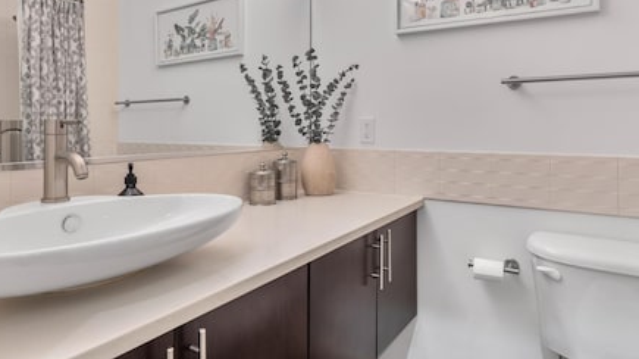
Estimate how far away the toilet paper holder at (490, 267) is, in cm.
150.6
